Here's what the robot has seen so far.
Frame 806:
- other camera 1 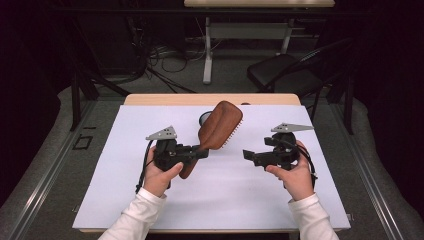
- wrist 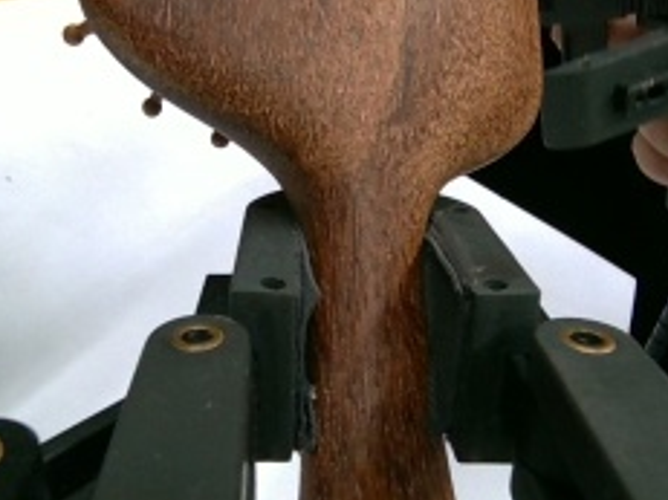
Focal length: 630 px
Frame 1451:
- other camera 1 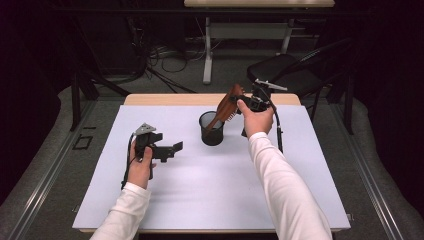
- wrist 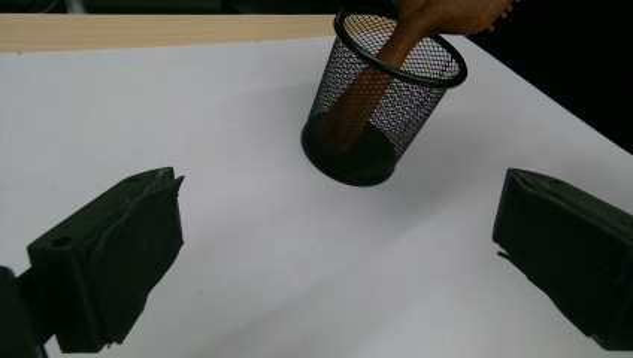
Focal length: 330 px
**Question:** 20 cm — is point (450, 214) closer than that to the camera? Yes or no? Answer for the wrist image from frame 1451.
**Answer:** no

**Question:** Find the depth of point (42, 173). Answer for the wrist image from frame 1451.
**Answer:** 18.3 cm

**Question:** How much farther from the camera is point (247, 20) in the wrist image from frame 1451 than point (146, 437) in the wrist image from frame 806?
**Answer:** 36.1 cm

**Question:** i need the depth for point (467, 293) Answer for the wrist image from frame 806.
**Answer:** 7.9 cm

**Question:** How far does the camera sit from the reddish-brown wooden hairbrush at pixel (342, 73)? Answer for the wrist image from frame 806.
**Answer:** 9.5 cm

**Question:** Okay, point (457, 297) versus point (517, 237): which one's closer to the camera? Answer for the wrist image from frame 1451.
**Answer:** point (517, 237)

